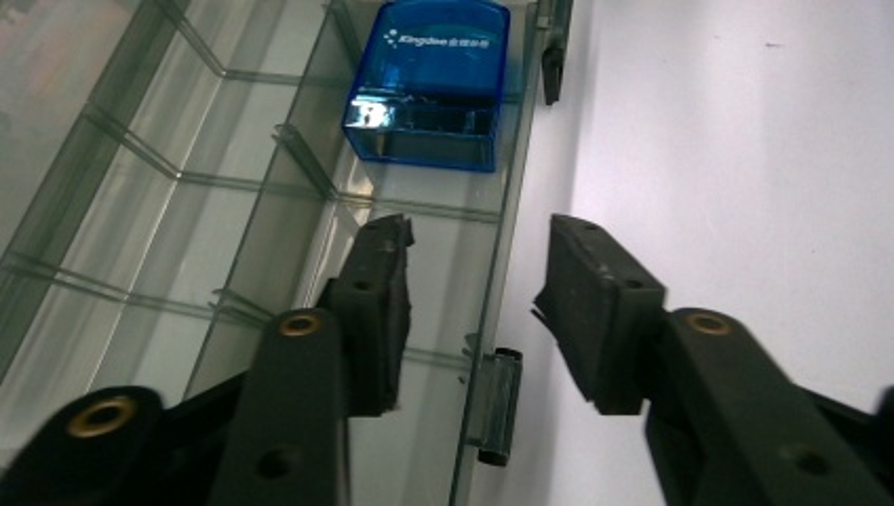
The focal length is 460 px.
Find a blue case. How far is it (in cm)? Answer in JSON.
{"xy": [420, 121], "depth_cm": 14.5}
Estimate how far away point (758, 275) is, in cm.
13.8
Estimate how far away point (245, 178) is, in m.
0.170
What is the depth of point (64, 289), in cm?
14.1
